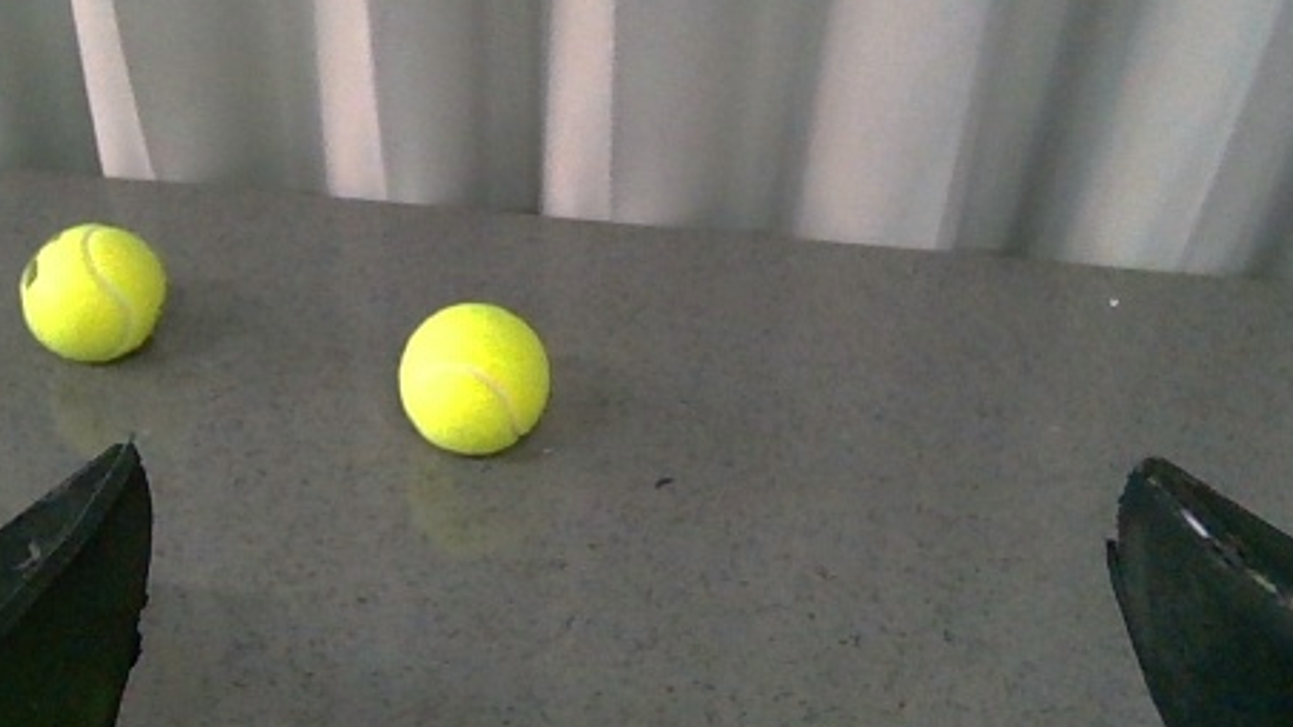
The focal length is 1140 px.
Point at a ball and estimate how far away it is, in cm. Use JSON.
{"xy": [476, 364], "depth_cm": 49.4}
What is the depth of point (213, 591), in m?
0.449
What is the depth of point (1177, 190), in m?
0.657
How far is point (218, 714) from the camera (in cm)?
40.2
